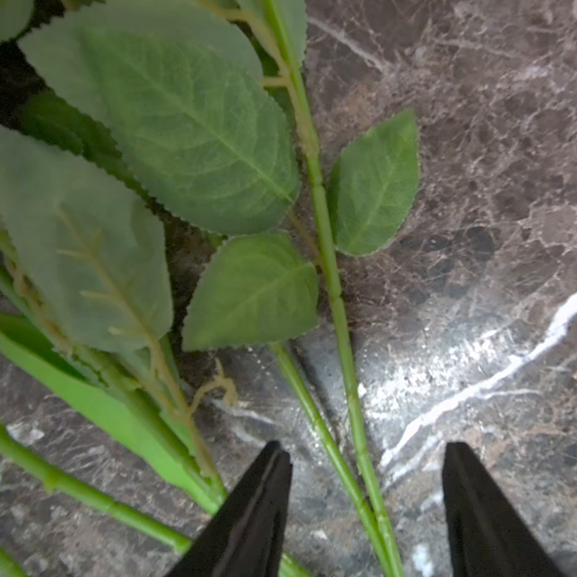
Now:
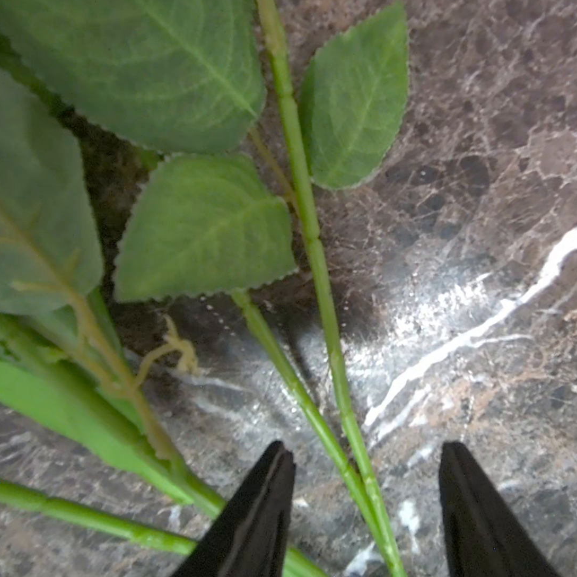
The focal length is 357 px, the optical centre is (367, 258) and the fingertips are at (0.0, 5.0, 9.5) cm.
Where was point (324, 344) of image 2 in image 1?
[344, 387]
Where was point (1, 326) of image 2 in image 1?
[98, 360]
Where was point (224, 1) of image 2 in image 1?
[272, 125]
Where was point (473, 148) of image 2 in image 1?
[478, 220]
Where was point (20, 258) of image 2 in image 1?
[117, 310]
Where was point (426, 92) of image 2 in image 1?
[435, 175]
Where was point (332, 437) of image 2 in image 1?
[350, 475]
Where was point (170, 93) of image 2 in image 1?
[229, 192]
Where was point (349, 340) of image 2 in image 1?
[367, 384]
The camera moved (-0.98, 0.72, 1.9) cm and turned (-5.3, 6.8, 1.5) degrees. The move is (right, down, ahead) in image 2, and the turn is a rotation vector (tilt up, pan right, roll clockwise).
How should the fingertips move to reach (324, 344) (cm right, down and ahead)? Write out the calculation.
Match in image 1: (344, 387)
Lens distortion: small
Without the rotation = (344, 387) rotated by (5.3, -6.8, -1.5) degrees = (305, 353)
Shift in x = 305 − 324 = -19 px
Pixels from centre = 305 − 367 = -62 px
Depth = (focal length × move right − pixels from centre × move ahead) / shift = (357 × (-0.98) − (-62) × 1.9) / (-19) = (-349.86 − (-117.8)) / (-19) = -232.06 / (-19) = 12.2 cm
Right of the camera = (x − centre x) × depth / focal length = (324 − 367) × 12.2 / 357 = -1.5 cm
Down from the camera = (y − centre y) × depth / focal length = (344 − 258) × 12.2 / 357 = 2.9 cm
From the fingertips = (right, down, depth) − fingertips = (-1.5, 2.9, 12.2) − (0.0, 5.0, 9.5) = (-1.5, -2.1, 2.7) cm
Would closing now pinch that exact spot? no
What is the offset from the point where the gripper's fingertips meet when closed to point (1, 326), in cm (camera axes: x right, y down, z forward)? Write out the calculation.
Match in image 1: (98, 360)
Lens distortion: small
Without the rotation = (98, 360) rotated by (5.3, -6.8, -1.5) degrees = (35, 342)
Shift in x = 35 − 1 = 34 px
Pixels from centre = 35 − 367 = -332 px
Depth = (focal length × move right − pixels from centre × move ahead) / shift = (357 × (-0.98) − (-332) × 1.9) / 34 = (-349.86 − (-630.8)) / 34 = 280.94 / 34 = 8.3 cm
Right of the camera = (x − centre x) × depth / focal length = (1 − 367) × 8.3 / 357 = -8.5 cm
Down from the camera = (y − centre y) × depth / focal length = (326 − 258) × 8.3 / 357 = 1.6 cm
From the fingertips = (right, down, depth) − fingertips = (-8.5, 1.6, 8.3) − (0.0, 5.0, 9.5) = (-8.5, -3.4, -1.2) cm
Would closing now pinch that exact spot? no
